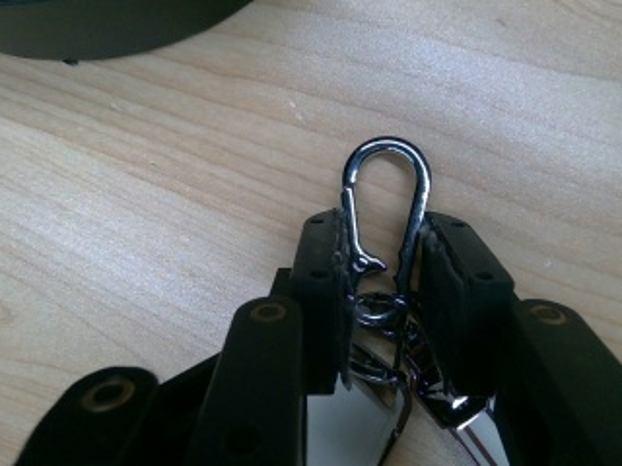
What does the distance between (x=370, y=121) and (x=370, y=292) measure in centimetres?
4.4

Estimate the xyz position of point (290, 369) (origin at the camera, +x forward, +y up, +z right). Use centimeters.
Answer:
(5.8, -1.9, -0.3)

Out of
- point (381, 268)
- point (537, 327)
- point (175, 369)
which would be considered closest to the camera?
point (537, 327)

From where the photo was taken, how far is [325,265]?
0.250 ft

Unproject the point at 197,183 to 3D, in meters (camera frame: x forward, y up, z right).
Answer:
(0.112, 0.013, -0.029)

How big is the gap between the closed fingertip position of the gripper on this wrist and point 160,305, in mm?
59

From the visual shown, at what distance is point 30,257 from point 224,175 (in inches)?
2.18

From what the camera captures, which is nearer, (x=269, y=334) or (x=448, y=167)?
(x=269, y=334)

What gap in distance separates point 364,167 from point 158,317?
0.067m

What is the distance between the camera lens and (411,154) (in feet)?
0.347

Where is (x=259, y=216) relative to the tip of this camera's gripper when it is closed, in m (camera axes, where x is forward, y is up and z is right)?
(0.000, 0.011, -0.032)

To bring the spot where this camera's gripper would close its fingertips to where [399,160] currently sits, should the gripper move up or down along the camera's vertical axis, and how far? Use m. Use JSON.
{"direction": "up", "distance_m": 0.025}

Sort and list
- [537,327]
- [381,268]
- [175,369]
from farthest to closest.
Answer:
[175,369] → [381,268] → [537,327]

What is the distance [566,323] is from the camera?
0.064 metres

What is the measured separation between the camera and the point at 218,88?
110mm

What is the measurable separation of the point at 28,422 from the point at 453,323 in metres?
0.116

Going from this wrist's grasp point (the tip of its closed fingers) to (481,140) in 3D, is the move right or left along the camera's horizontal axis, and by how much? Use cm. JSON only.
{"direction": "right", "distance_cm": 2.6}

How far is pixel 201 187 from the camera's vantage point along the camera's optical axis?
11.2 centimetres

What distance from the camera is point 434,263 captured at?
83 millimetres

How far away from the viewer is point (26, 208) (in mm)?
115

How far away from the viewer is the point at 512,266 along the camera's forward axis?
0.108 m

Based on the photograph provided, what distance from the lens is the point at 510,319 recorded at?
0.224 feet

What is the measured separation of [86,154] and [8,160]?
0.066ft

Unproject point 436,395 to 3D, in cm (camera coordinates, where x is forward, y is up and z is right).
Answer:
(9.2, -3.6, 2.8)

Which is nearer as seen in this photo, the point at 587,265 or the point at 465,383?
the point at 465,383

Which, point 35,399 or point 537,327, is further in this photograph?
point 35,399
